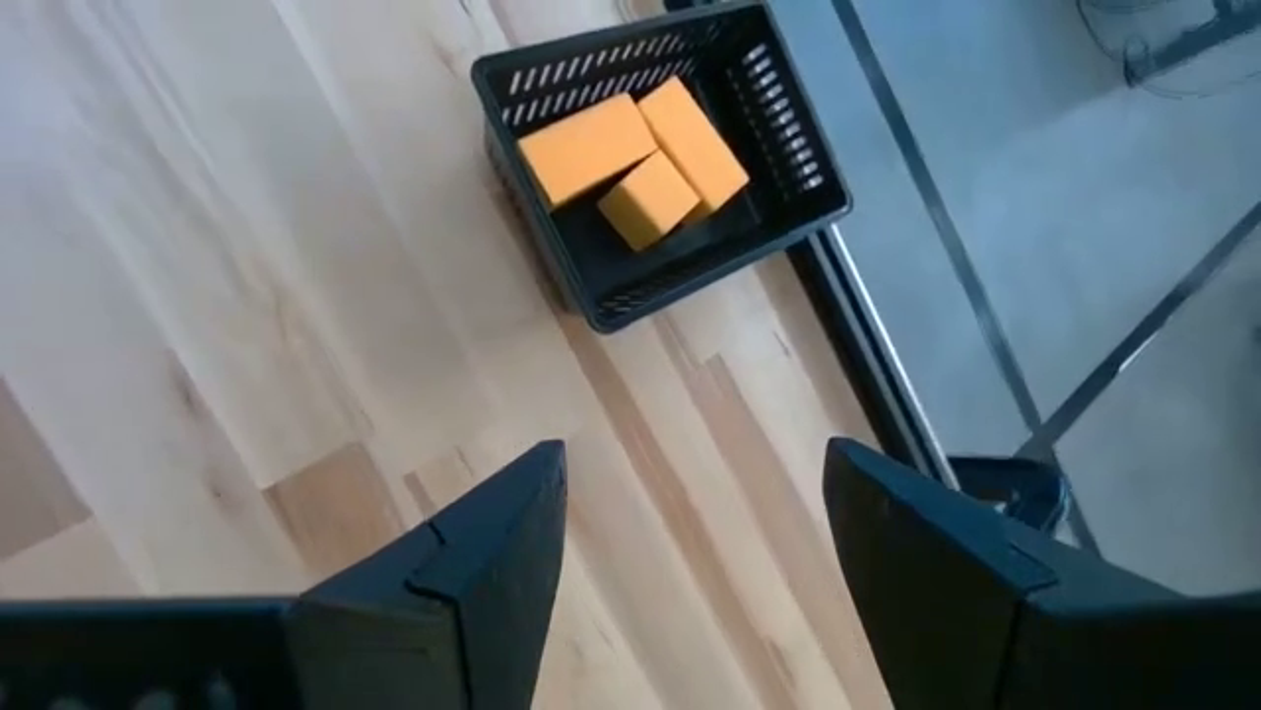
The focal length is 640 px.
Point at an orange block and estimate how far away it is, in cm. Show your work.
Location: (597, 141)
Edges: (572, 115), (604, 179)
Size in pixels = √((604 - 572)² + (179 - 115)²) = 72 px
Physical size ≈ 3.0 cm
Depth = focal length × physical size / size in pixels = 640 × 3.0 / 72 = 26.7 cm
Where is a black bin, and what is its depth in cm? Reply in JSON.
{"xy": [712, 46], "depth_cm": 32.0}
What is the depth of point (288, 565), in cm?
23.4
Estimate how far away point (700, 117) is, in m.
0.304
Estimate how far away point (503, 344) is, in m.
0.282
